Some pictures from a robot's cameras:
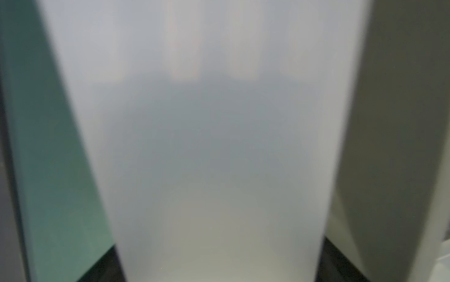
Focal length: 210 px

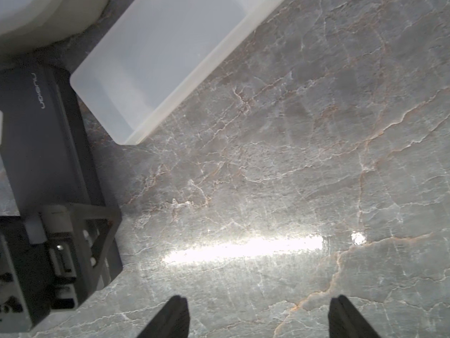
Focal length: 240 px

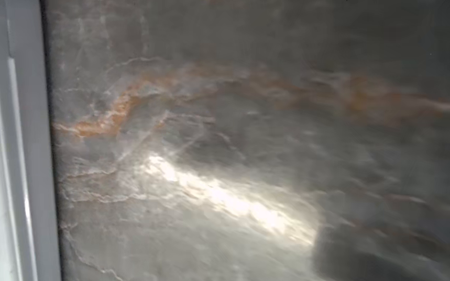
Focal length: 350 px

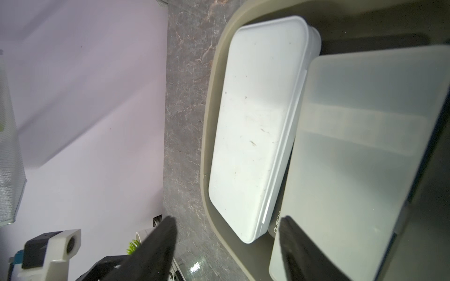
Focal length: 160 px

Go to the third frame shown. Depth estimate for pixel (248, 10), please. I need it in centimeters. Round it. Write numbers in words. ten centimetres
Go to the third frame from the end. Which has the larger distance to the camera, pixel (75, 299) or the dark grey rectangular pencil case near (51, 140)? the dark grey rectangular pencil case near (51, 140)
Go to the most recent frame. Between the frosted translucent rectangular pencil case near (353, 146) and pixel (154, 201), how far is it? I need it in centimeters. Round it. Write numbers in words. sixty-seven centimetres
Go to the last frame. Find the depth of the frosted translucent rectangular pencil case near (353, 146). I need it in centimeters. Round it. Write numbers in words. eleven centimetres
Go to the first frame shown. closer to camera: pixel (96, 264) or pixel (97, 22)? pixel (97, 22)
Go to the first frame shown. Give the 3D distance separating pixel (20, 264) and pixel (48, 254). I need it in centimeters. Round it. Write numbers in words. two centimetres
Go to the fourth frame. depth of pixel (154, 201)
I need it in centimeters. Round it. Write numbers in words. sixty-two centimetres
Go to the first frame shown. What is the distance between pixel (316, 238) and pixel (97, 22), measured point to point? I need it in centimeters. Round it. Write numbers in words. eight centimetres
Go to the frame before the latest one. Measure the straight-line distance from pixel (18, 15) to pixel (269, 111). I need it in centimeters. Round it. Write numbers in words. nine centimetres
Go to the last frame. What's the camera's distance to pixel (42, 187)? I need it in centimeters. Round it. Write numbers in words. forty-two centimetres
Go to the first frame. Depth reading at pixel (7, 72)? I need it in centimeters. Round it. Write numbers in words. eleven centimetres
